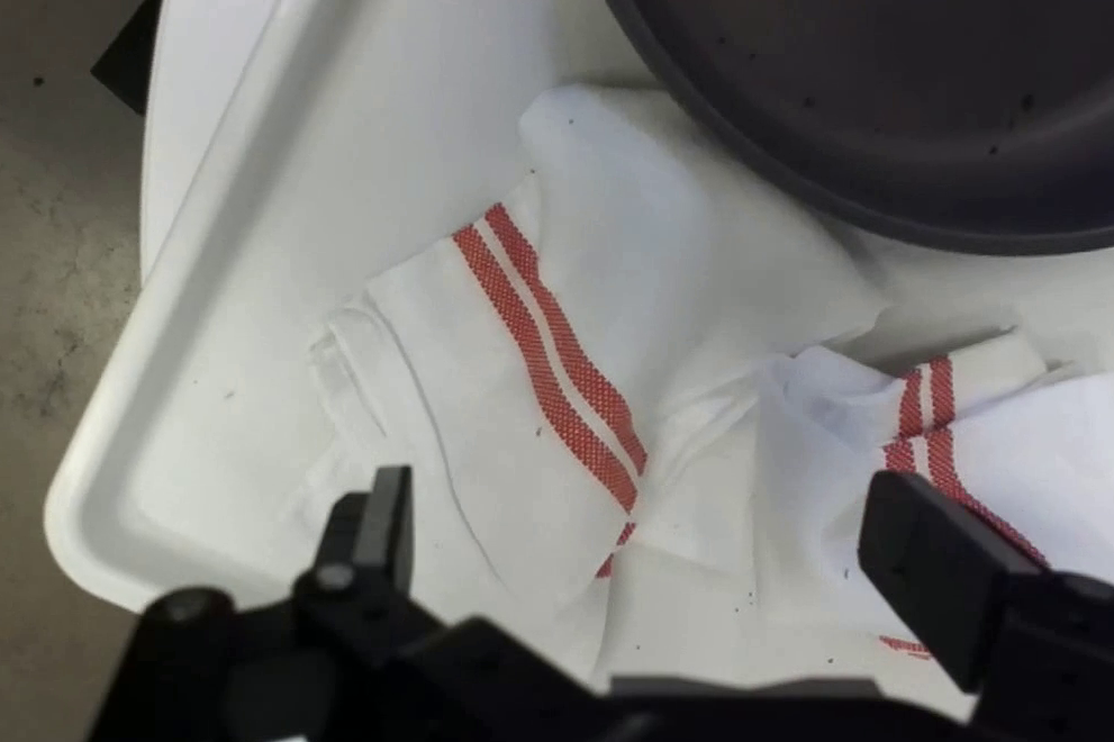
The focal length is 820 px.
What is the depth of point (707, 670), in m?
0.355
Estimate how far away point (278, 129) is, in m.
0.289
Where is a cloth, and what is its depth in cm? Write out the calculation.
Position in the image: (536, 363)
Endpoints: (428, 248), (683, 464)
Span in pixels = sqrt((683 - 428)^2 + (464 - 248)^2) = 334 px
Physical span ≈ 13.2 cm
Distance from the camera = focal length * physical span / span in pixels = 820 * 13.2 / 334 = 32.4 cm
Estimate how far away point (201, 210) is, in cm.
27.6
